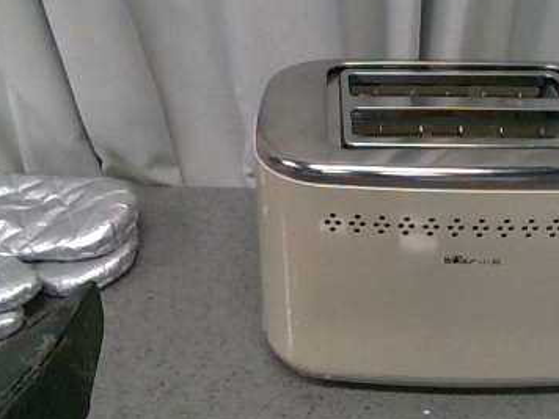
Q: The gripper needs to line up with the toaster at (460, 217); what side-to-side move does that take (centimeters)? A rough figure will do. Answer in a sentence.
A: For the fingers to line up with the toaster at (460, 217), the hand should shift 8 cm right.
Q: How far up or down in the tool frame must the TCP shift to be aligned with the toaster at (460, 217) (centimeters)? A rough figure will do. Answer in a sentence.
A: The up/down move of the end effector in its own frame that lines it up with the toaster at (460, 217) is 12 cm down.
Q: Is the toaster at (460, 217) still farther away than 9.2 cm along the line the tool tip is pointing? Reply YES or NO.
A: YES
